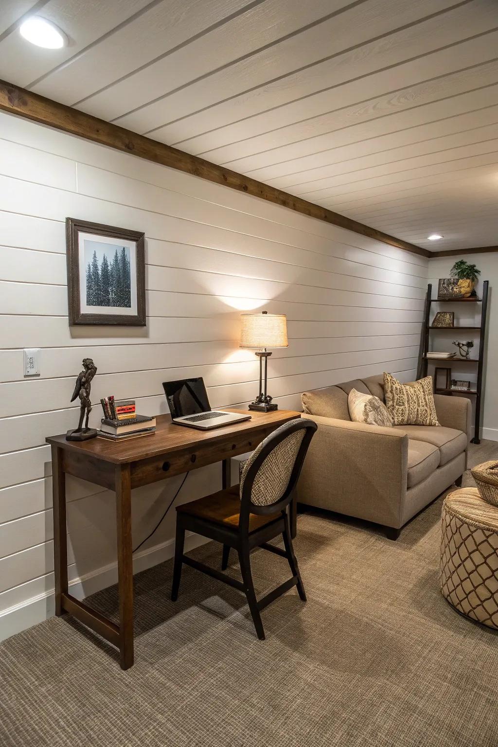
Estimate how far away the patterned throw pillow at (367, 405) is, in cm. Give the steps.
Edges: (348, 408), (391, 417)
Real span ≈ 33.2 cm
Span in pixels = √((391 − 348)² + (417 − 408)²) = 44 px
Focal length ≈ 480 px
Depth = focal length × real span ÷ span in pixels = 480 × 33.2 ÷ 44 = 362.2 cm
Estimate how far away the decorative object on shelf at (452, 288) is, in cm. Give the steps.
Edges: (437, 296), (463, 296)
Real span ≈ 30.9 cm
Span in pixels = 463 − 437 = 26 px
Depth = focal length × real span ÷ span in pixels = 480 × 30.9 ÷ 26 = 570.5 cm
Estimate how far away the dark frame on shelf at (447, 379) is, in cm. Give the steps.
Edges: (442, 367), (442, 393)
Real span ≈ 31.9 cm
Span in pixels = 393 − 367 = 26 px
Depth = focal length × real span ÷ span in pixels = 480 × 31.9 ÷ 26 = 588.9 cm
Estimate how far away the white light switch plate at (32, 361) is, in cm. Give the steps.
Edges: (31, 348), (31, 377)
Real span ≈ 12.5 cm
Span in pixels = 377 − 348 = 29 px
Depth = focal length × real span ÷ span in pixels = 480 × 12.5 ÷ 29 = 206.9 cm
